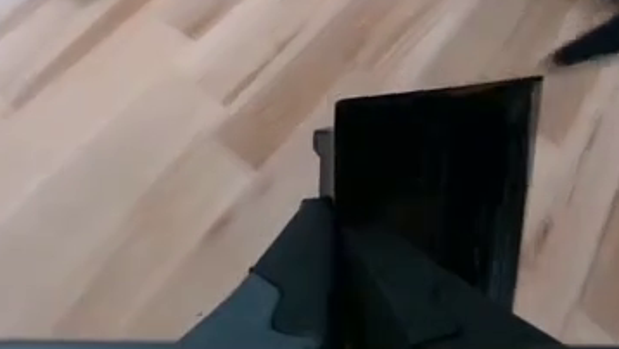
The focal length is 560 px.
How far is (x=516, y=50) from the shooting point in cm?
46.2

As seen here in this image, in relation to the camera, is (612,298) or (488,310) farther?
(612,298)

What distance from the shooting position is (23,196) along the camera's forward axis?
1.034ft

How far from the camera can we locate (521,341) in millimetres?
61

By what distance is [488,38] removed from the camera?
1.501ft

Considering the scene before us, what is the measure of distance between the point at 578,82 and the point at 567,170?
0.282 feet

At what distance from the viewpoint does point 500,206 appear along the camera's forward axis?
0.413ft

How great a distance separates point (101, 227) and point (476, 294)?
28.9 cm

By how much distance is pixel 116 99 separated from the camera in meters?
0.349

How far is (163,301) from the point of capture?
0.320 m

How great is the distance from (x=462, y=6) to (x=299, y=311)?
1.463ft

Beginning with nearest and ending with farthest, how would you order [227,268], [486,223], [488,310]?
[488,310] < [486,223] < [227,268]

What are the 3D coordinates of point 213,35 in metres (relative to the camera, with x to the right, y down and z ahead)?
(-0.068, -0.098, 0.384)

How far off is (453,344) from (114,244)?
0.960 feet

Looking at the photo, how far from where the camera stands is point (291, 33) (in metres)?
0.403

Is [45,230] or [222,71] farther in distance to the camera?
[222,71]

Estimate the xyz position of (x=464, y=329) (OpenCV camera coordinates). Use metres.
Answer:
(0.017, 0.017, 0.063)

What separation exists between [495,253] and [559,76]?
1.277 feet

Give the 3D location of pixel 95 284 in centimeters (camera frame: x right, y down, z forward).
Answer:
(-11.9, 6.1, 31.2)

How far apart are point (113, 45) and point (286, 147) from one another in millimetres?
133

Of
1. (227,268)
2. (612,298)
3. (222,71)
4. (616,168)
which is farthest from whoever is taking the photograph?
(616,168)

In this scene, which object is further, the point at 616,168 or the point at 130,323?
the point at 616,168

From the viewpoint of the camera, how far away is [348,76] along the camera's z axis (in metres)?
0.406
